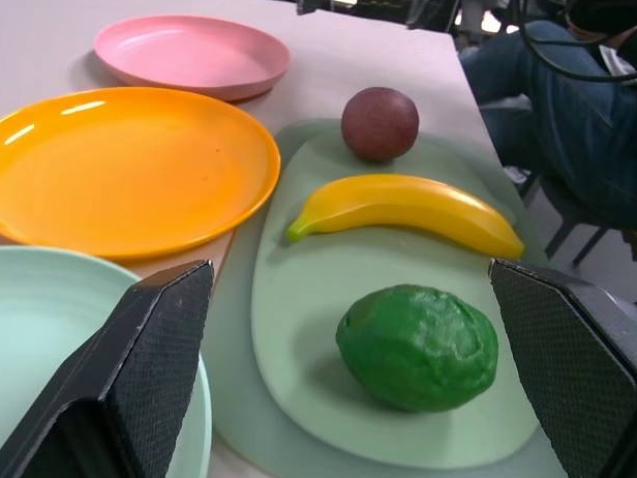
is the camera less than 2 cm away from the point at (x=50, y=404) No
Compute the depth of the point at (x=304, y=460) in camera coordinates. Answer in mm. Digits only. 167
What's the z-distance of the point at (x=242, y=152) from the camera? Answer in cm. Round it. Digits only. 32
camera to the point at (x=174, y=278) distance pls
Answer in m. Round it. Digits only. 0.08
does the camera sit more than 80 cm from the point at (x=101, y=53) No
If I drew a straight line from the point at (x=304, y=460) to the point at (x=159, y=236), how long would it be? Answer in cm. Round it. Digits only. 15
